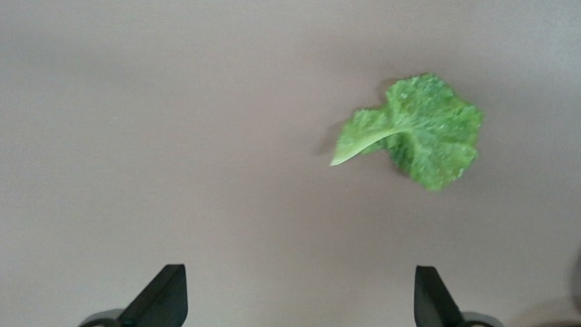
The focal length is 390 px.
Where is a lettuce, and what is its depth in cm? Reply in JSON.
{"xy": [427, 127], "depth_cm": 43.8}
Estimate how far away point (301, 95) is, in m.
0.443
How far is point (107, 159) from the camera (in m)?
0.475
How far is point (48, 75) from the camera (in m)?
0.441
